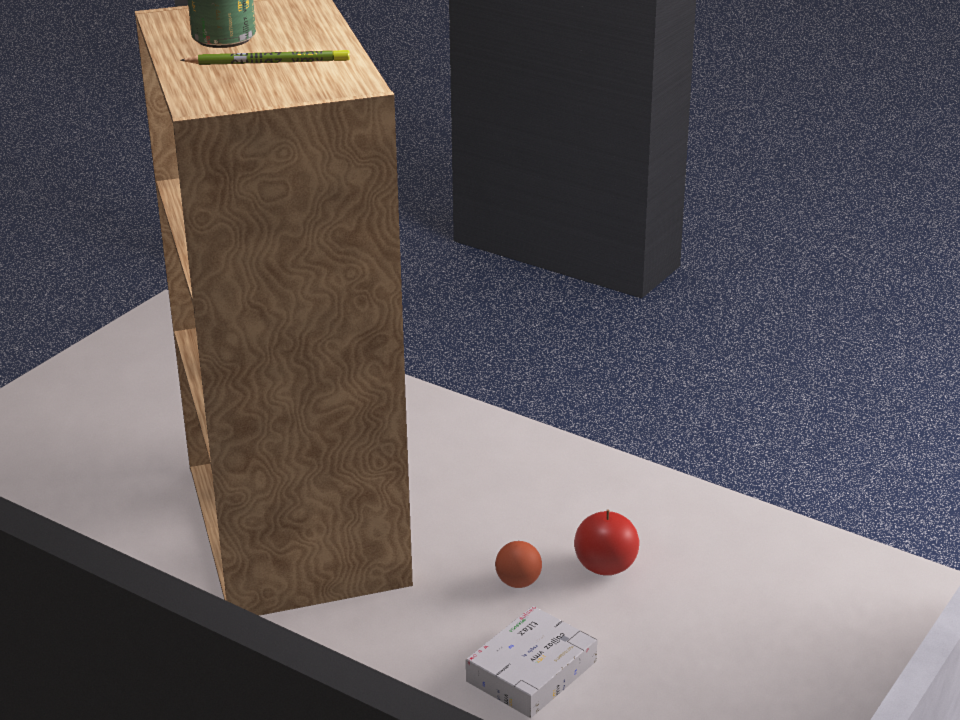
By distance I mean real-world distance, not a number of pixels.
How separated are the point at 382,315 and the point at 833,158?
292.8cm

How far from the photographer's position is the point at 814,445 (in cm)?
308.5

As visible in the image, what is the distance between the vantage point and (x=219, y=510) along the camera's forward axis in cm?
145.1

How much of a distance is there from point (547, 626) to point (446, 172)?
271.1 cm

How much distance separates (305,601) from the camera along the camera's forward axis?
5.011 feet

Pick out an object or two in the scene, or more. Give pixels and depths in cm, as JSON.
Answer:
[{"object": "box", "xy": [531, 661], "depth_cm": 142.7}, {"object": "ball", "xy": [518, 564], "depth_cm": 152.4}]

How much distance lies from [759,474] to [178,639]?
2.29 m

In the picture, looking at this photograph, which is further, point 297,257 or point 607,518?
point 607,518

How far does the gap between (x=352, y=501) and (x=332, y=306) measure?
7.79 inches

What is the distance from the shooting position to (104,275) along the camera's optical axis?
366.0cm

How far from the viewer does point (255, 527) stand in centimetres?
147.0

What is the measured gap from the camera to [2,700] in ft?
3.07

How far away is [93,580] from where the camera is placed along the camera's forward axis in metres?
0.83

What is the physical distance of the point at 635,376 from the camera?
3.29 m

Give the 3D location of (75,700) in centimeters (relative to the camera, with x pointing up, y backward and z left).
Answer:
(-17.9, -89.1, 21.2)

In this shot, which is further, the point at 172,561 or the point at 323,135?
the point at 172,561

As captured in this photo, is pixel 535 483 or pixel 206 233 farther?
pixel 535 483

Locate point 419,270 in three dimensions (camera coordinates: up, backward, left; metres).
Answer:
(0.193, -3.666, 0.131)
